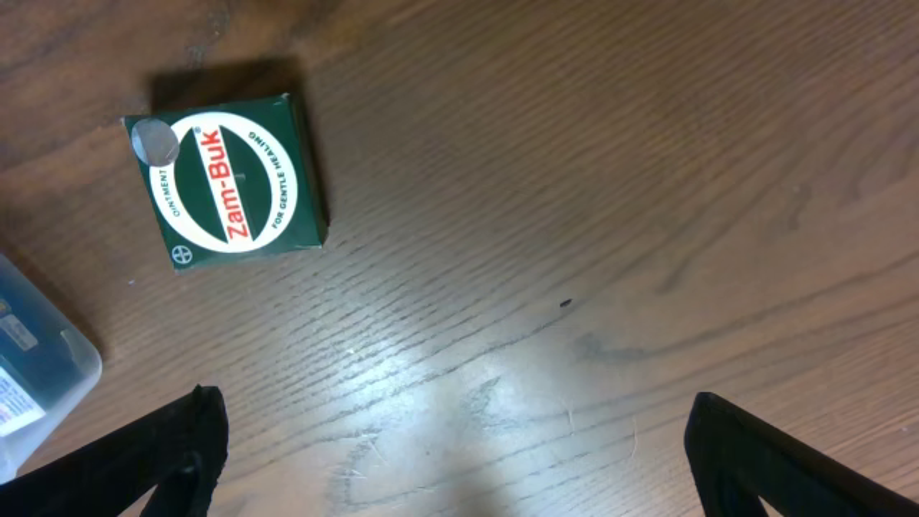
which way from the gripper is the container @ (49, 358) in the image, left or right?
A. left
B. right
A. left
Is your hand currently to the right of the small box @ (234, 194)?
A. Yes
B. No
A. Yes
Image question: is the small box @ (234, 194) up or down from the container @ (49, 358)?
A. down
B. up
B. up
